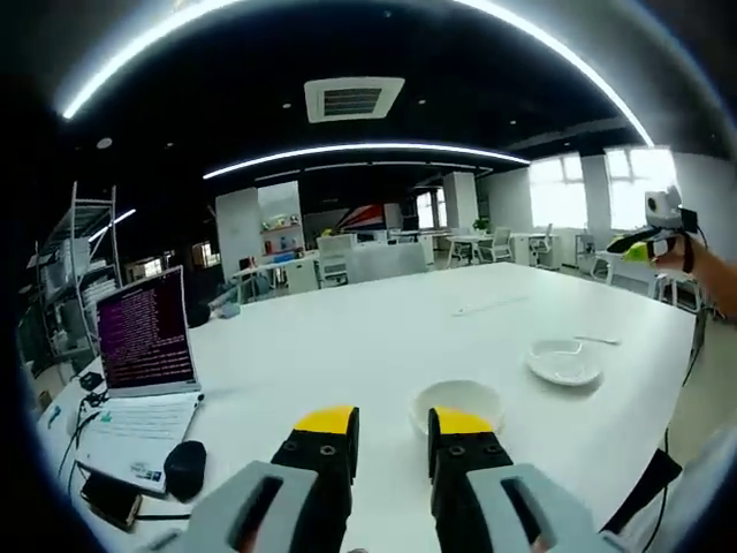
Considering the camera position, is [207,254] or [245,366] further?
[207,254]

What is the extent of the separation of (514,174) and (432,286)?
18.167 ft

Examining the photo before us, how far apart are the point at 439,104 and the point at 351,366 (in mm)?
3203

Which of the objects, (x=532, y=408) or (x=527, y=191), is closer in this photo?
(x=532, y=408)

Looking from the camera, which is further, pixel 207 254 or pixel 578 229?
pixel 207 254

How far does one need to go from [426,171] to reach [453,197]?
0.90m

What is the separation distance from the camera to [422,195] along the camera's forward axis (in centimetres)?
530.2

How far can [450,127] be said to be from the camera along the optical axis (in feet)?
9.72

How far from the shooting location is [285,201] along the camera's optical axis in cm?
357.6

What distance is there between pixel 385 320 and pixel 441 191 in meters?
5.50

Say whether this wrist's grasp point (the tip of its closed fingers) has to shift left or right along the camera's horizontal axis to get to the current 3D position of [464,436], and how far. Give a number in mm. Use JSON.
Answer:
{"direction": "right", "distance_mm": 32}

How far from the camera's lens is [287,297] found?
1028 mm

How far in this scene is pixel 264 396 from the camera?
0.36 metres

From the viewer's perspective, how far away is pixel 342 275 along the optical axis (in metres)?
3.09

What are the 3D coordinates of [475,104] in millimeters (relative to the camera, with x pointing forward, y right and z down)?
(2200, 1105, -2461)

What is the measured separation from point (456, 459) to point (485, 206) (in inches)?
267.64

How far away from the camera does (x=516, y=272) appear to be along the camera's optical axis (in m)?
1.05

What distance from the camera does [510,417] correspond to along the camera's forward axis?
0.26 m

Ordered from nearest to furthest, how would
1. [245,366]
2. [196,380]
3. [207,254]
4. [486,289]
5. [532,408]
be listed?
1. [532,408]
2. [196,380]
3. [245,366]
4. [486,289]
5. [207,254]

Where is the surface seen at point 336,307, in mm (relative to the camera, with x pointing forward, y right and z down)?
(818, -173, 29)

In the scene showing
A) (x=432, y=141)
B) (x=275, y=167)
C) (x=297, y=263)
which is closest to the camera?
(x=297, y=263)

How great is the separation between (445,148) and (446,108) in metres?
1.30

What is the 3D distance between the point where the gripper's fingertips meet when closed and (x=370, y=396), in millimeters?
251

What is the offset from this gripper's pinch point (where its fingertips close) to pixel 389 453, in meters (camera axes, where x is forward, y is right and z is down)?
(0.119, 0.005, 0.130)

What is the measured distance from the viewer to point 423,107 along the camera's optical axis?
2349 mm

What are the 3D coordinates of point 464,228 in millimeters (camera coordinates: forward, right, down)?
(4776, 1611, -1461)

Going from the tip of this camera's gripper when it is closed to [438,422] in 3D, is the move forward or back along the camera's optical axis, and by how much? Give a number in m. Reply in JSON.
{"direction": "back", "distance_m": 0.034}
